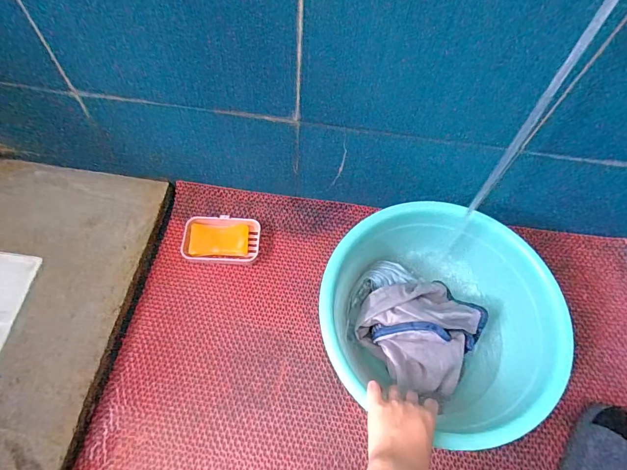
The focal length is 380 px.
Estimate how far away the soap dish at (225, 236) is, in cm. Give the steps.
Opposite edges: (182, 237), (259, 241)
True size ≈ 14.1 cm
Size in the image = √((259 − 182)² + (241 − 237)²) = 77 px
Distance = focal length × true size / size in the image = 380 × 14.1 / 77 = 69.6 cm
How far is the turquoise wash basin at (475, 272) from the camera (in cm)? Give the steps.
Opposite edges: (320, 326), (572, 326)
True size ≈ 37.0 cm
Size in the image = 572 − 320 = 252 px
Distance = focal length × true size / size in the image = 380 × 37.0 / 252 = 55.8 cm
